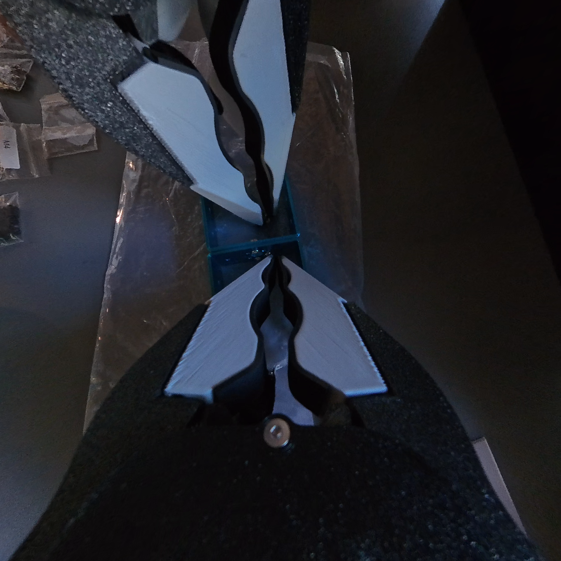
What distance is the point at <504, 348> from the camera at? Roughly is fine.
15 cm.
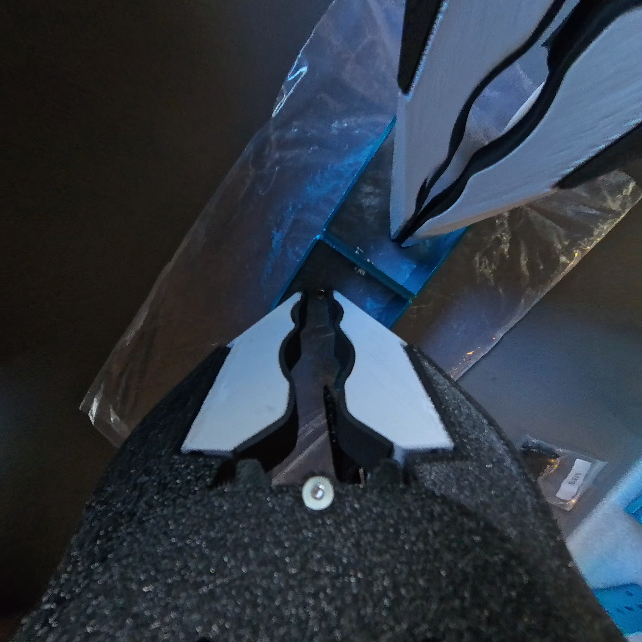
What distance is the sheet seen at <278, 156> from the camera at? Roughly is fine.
14 cm.
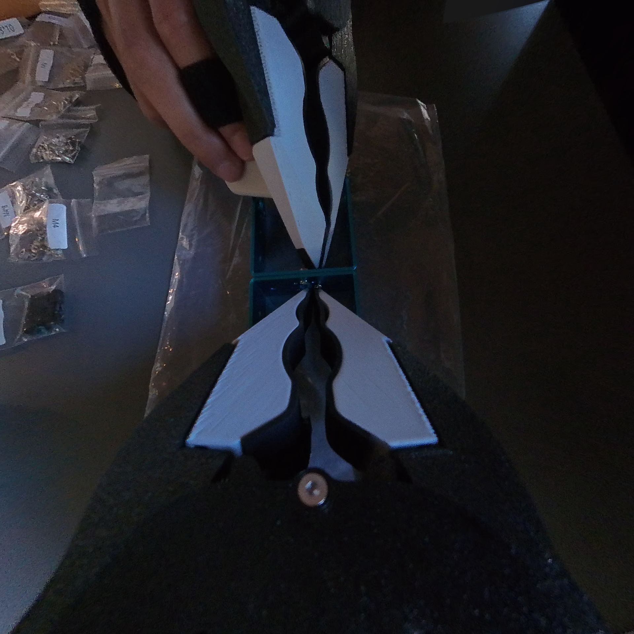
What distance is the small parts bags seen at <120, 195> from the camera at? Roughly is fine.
19 cm.
